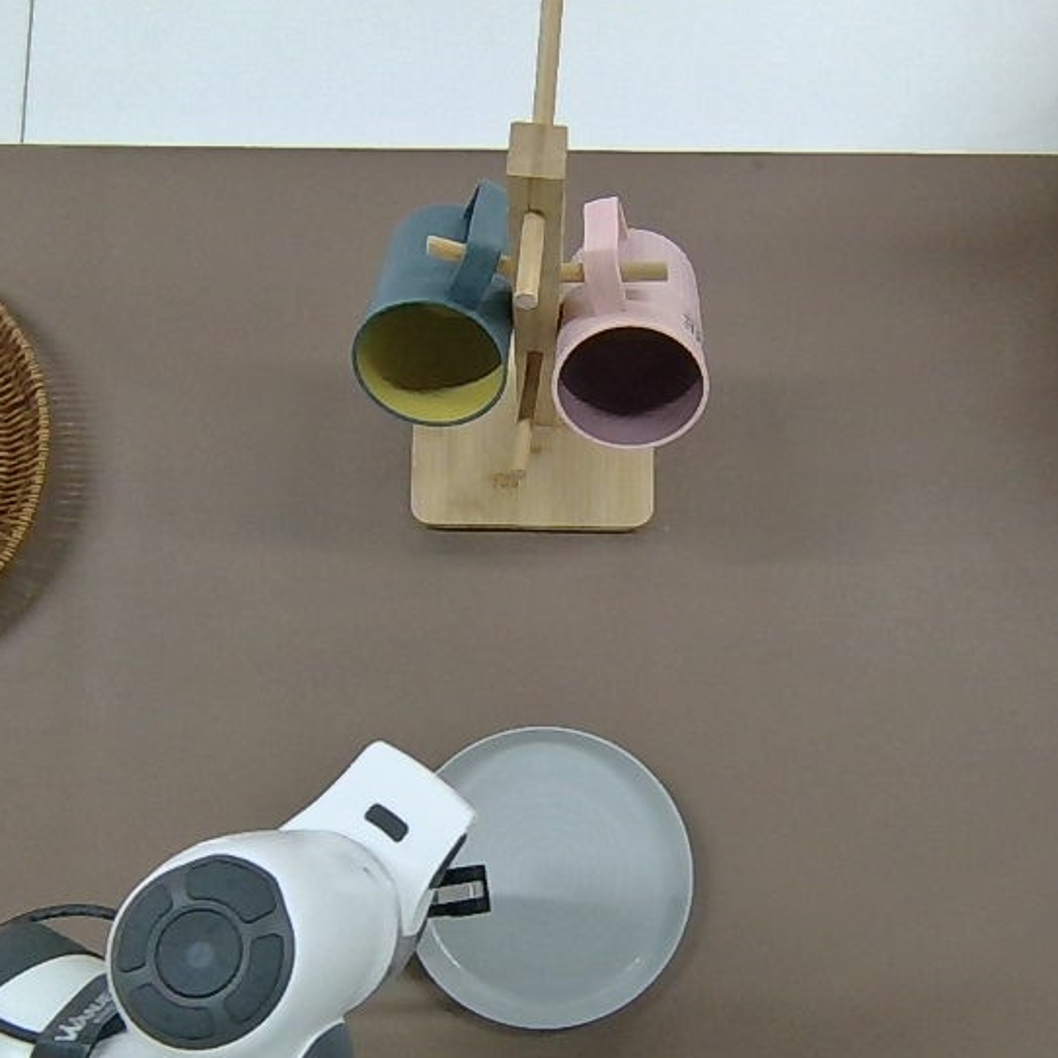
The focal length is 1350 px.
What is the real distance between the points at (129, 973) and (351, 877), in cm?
10.5
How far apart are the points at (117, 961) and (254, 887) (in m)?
0.055
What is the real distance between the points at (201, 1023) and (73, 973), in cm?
10.4
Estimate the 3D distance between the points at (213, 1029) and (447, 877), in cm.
28.1
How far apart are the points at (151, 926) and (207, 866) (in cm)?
2.9
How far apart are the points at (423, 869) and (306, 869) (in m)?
0.114
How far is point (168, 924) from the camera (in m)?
0.499
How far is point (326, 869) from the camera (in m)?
0.547
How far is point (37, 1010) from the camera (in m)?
0.543
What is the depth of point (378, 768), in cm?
65.2
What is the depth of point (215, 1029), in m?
0.491
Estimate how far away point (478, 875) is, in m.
0.757
